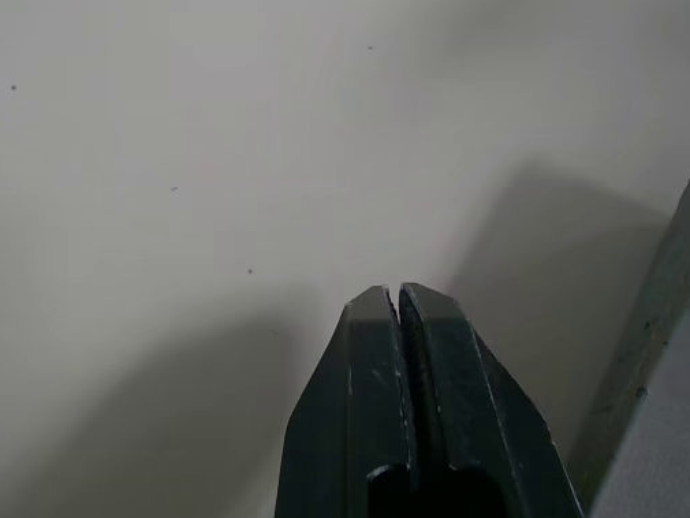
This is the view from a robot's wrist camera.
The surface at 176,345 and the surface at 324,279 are 3.4 cm apart.
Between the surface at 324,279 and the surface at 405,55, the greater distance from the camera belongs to the surface at 405,55.
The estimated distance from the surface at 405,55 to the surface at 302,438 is 12.0 cm.
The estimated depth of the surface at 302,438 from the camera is 6.4 cm.
